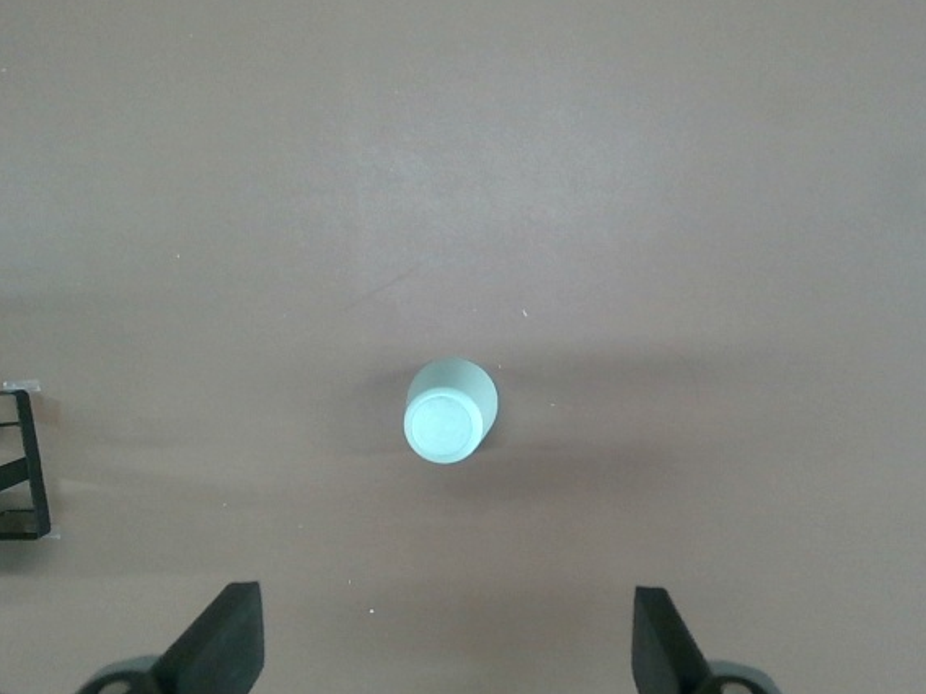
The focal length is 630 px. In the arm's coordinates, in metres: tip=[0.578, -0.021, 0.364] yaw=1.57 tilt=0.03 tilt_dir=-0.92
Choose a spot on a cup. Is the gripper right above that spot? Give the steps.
Cup: at (450, 412)
Where the gripper would land: (490, 389)
Gap right in the image ≈ -0.026 m
Gap up in the image ≈ -0.007 m
Image right, in the arm's axes = (cos(yaw), sin(yaw)) = (cos(1.57), sin(1.57)) = (0.001, 1.000)
Image up, in the arm's axes = (-sin(yaw), cos(yaw)) = (-1.000, 0.001)
Move = gap right × image right + gap up × image up = -0.026 × (0.001, 1.000) + (-0.007) × (-1.000, 0.001) = (0.007, -0.026) m
Target = tip + move = (0.578, -0.021) + (0.007, -0.026) = (0.585, -0.047) m
Length of the move = √(0.007² + (-0.026)²) = 0.027 m
Lined up (within 0.02 m)? 0.027 ≥ 0.02, so no
